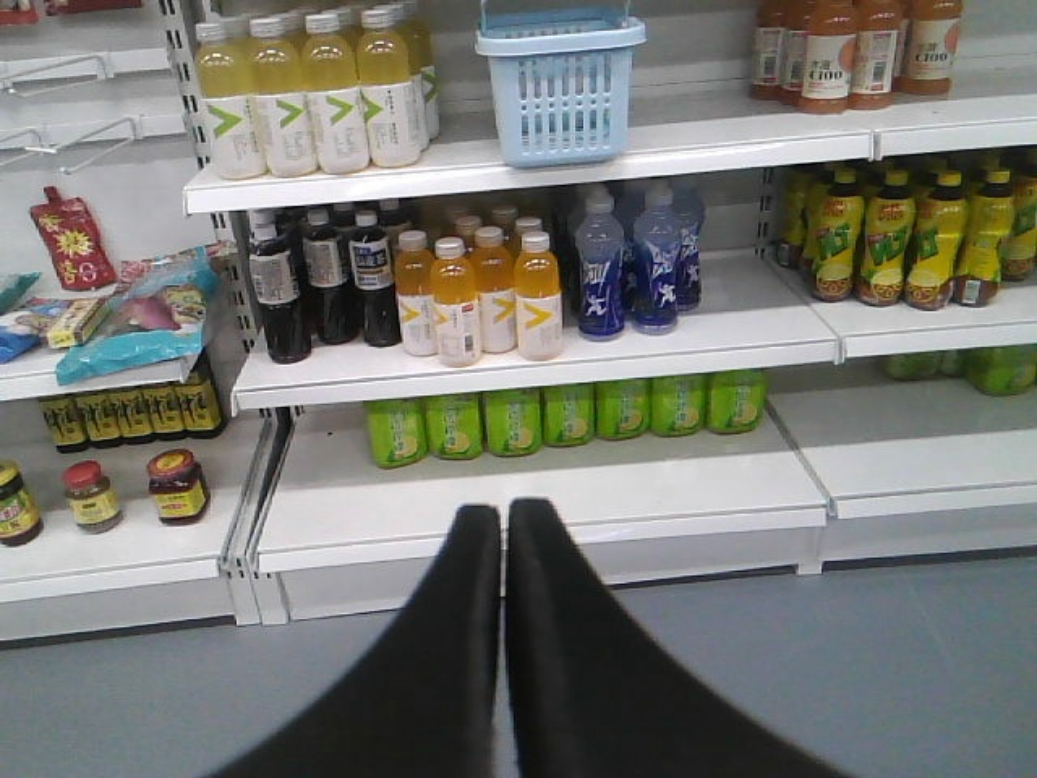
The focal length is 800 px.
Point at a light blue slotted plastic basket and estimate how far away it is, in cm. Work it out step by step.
Pixel: (559, 64)
Opposite edges: (491, 83), (629, 83)
Size in the image = 629 - 491 = 138 px
Actual size ≈ 16.3 cm
Distance from the camera = focal length × actual size / size in the image = 800 × 16.3 / 138 = 94.5 cm
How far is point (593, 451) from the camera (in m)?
1.406
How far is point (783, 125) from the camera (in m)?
1.093
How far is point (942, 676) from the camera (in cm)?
113.4
